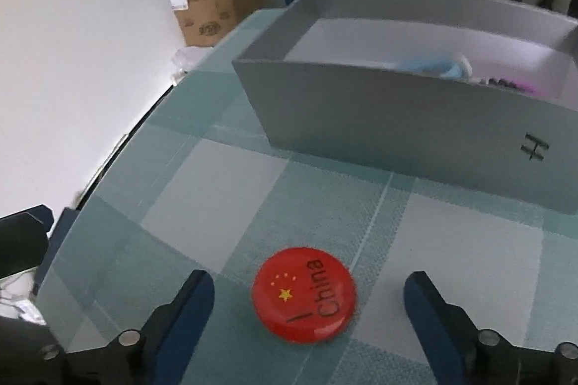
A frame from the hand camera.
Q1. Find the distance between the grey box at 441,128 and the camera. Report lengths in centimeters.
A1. 11.5 cm.

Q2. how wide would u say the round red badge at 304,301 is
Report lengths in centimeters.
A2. 4.4 cm.

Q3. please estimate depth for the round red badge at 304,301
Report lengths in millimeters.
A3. 117 mm.

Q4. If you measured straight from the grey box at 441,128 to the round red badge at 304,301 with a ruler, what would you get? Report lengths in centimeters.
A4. 8.9 cm.

